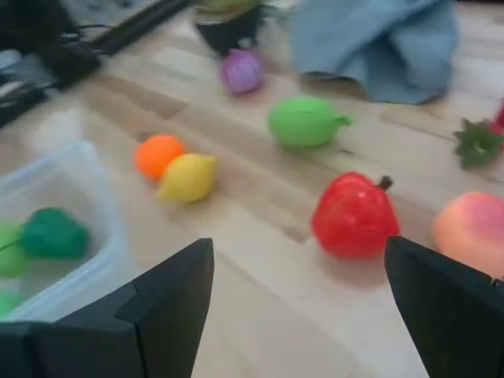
Question: If the wrist camera rolled 180 degrees about its lens axis, on which side of the peach-coloured round toy fruit @ (x=480, y=232) would the lemon appear, right or left?
Answer: Right

Question: In image coordinates where x increases rightward, what sign, negative or positive, does the horizontal displacement from the peach-coloured round toy fruit @ (x=480, y=232) to the lemon have?
Answer: Negative

